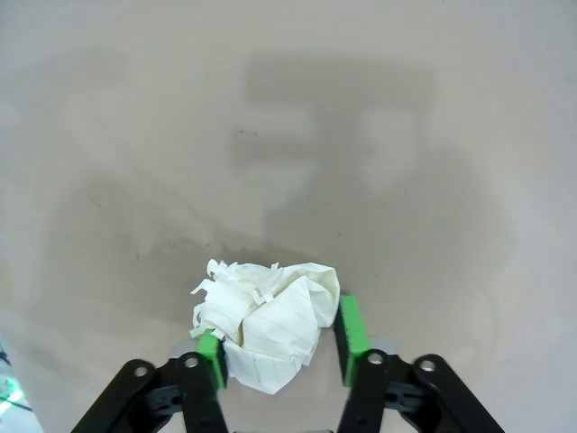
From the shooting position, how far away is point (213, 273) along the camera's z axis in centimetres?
12.4

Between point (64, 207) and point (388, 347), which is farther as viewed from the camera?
point (64, 207)

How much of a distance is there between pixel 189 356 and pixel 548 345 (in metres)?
0.206

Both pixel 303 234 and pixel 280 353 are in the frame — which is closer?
pixel 280 353

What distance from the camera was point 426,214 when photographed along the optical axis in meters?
0.135

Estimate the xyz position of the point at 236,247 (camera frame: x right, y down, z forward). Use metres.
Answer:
(-0.023, 0.010, 0.145)

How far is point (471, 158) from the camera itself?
0.127 m

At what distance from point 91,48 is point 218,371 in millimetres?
157

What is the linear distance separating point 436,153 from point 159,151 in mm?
121

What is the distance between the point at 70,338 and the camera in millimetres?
170

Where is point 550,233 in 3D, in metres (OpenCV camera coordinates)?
(0.137, 0.004, 0.132)

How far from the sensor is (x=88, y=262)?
6.04 inches

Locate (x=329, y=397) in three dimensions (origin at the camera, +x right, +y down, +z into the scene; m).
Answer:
(0.023, 0.096, 0.165)

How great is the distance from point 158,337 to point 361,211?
12.5cm

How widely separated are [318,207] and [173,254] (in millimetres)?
71

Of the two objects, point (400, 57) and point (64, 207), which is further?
point (64, 207)

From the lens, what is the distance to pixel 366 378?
0.089 m

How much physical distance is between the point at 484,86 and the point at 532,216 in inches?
2.69

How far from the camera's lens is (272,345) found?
0.114 meters

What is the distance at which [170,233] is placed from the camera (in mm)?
145

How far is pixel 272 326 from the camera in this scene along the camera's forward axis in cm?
11.4
